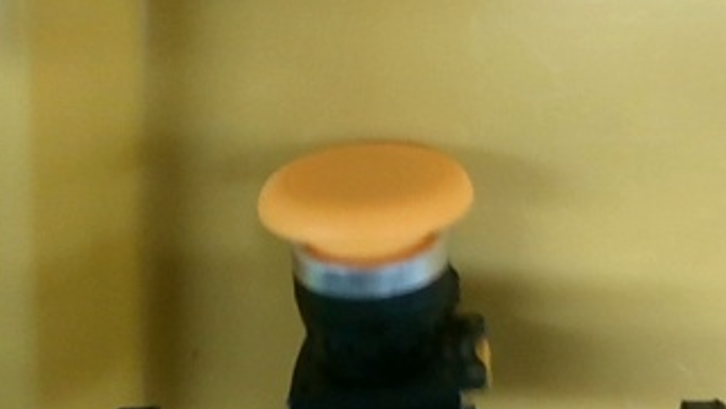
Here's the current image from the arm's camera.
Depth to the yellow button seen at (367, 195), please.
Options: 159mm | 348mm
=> 159mm
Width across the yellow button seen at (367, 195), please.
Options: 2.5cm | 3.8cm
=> 3.8cm
